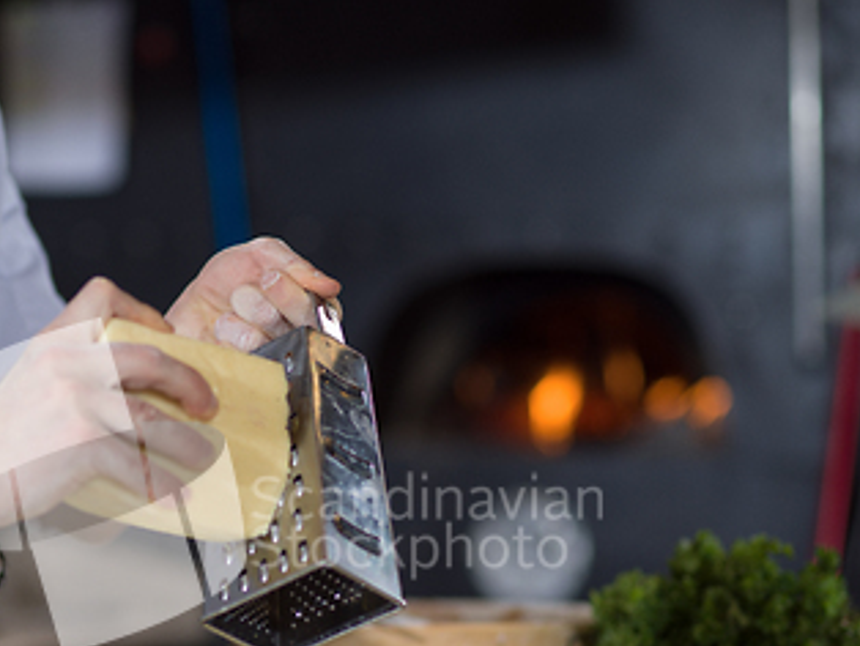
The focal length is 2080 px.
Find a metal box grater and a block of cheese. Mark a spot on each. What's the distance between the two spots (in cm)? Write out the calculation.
Metal box grater: at (313, 513), depth: about 112.4 cm
Block of cheese: at (231, 428), depth: about 114.6 cm
Difference across the image: about 6.4 cm
Depth difference = 114.6 - 112.4 = 2.2 cm
Distance = sqrt(difference across the image^2 + depth difference^2) = sqrt(6.4^2 + 2.2^2) = 6.8 cm
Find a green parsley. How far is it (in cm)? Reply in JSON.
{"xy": [727, 639], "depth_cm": 144.5}
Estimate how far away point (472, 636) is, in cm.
152.4
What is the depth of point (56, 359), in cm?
110.3
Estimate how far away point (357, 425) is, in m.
1.184
